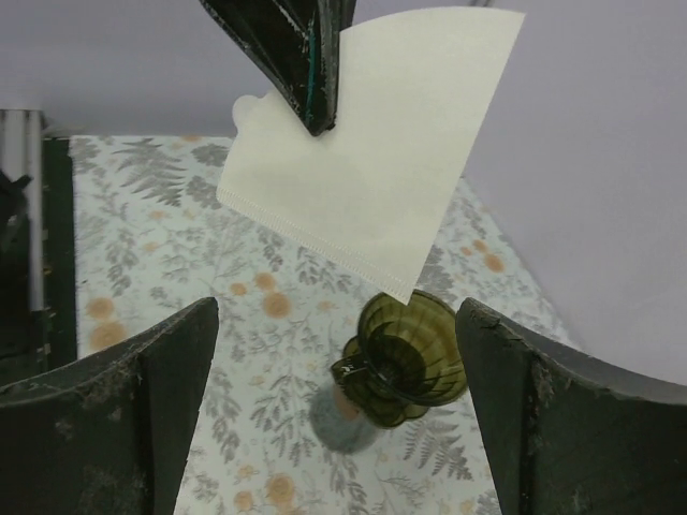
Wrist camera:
Camera-to-point (626, 178) range, in centimetres? Tell me briefly. -> Measured from the camera, point (626, 178) is 59.7 cm away.
What's the camera's distance to point (322, 435), in centimetres? Tell me briefly. -> Point (322, 435) appears at a camera distance of 48.3 cm.
Okay, how far behind point (128, 416) does point (611, 193) sit, in centimetres? Use a full sentence. -> The camera's distance to point (611, 193) is greater than its distance to point (128, 416) by 53.2 cm.
Not the pixel distance, the real one: how far is point (106, 392) from point (322, 435), in centimetres? Tell me briefly. -> The distance of point (106, 392) from point (322, 435) is about 44.2 cm.
closer to camera: point (29, 411) or point (143, 353)? Use a full sentence. -> In this photo, of point (29, 411) and point (143, 353), the one closer to the camera is point (29, 411).
I want to know how far point (106, 392) is from the camera. [centimetres] Answer in a sentence. -> The distance from the camera to point (106, 392) comes out to 7.9 cm.
Any idea how far point (128, 416) is from point (29, 411), in centimetres? Tell me briefly. -> The Euclidean distance from point (128, 416) to point (29, 411) measures 2.9 cm.
